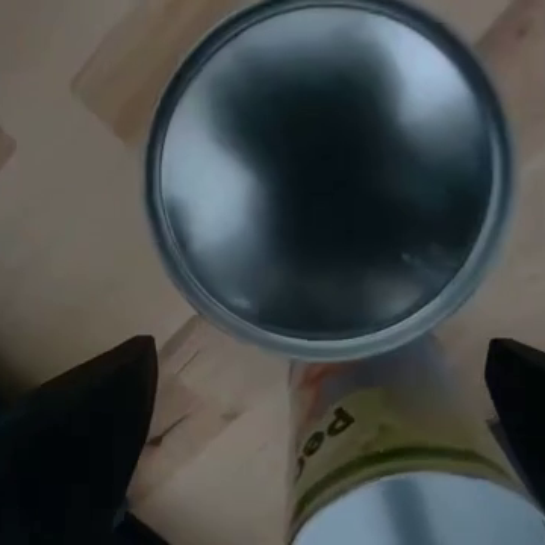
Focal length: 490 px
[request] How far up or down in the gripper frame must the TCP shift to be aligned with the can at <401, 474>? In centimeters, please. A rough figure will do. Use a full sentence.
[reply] For the arm to point straight at the can at <401, 474>, its up/down shift in the gripper's own frame is 3 centimeters down.
